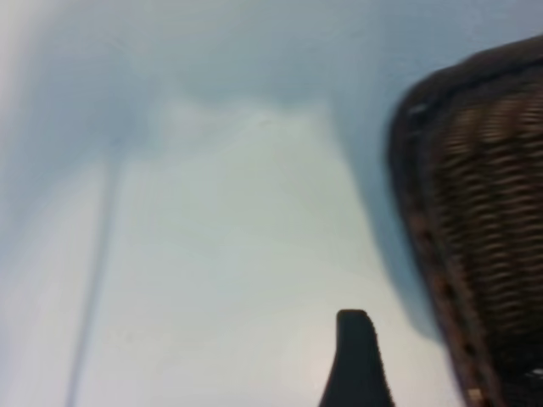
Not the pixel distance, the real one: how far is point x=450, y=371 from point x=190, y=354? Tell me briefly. Roughly 14.1 cm in a straight line.
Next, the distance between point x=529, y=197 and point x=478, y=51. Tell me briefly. Around 7.8 cm, point to point.
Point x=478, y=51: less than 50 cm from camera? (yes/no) yes
